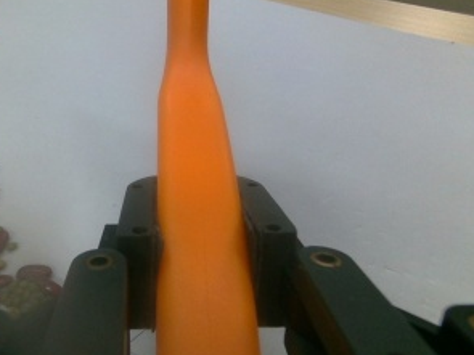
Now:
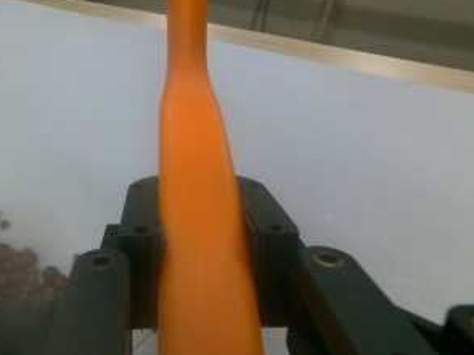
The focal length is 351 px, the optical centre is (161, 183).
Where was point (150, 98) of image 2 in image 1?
[153, 62]
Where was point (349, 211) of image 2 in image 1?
[351, 195]
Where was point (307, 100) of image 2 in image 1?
[325, 65]
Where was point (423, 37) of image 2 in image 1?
out of view
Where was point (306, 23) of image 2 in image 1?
out of view
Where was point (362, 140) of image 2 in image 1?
[380, 114]
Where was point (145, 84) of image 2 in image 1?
[150, 45]
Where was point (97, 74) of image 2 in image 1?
[100, 34]
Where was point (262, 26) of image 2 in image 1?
out of view
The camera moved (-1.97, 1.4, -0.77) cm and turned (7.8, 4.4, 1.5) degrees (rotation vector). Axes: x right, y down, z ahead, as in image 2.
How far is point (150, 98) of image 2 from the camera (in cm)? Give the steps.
Match in image 1: (153, 62)
Lens distortion: small
With the camera's turn undone = (153, 62) rotated by (-7.8, -4.4, -1.5) degrees = (124, 114)
Disparity in x = 124 - 150 = -26 px
Pixels from centre = 124 - 161 = -37 px
Depth = (focal length * move right - pixels from centre * move ahead) / disparity = (351 * (-1.97) - (-37) * (-0.77)) / (-26) = (-691.47 - 28.49) / (-26) = -719.96 / (-26) = 27.7 cm
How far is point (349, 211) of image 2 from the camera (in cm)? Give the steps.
Match in image 1: (351, 195)
Lens distortion: small
With the camera's turn undone = (351, 195) rotated by (-7.8, -4.4, -1.5) degrees = (320, 237)
Disparity in x = 320 - 349 = -29 px
Pixels from centre = 320 - 161 = 159 px
Depth = (focal length * move right - pixels from centre * move ahead) / disparity = (351 * (-1.97) - 159 * (-0.77)) / (-29) = (-691.47 - (-122.43)) / (-29) = -569.04 / (-29) = 19.6 cm
